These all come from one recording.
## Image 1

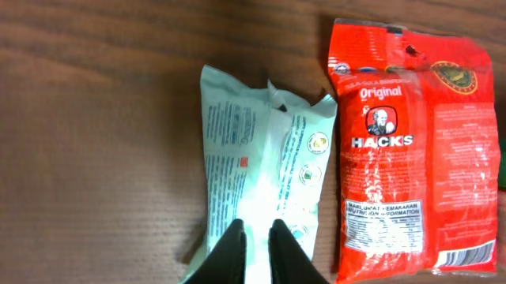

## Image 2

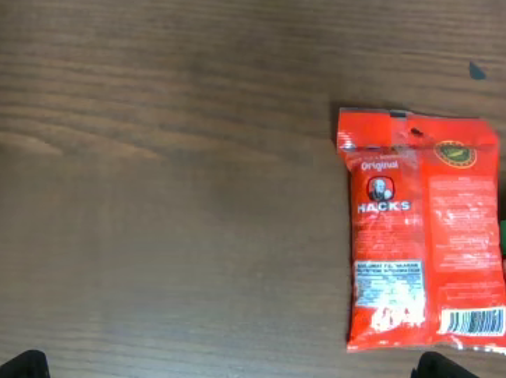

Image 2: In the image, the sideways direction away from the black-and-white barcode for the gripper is left.
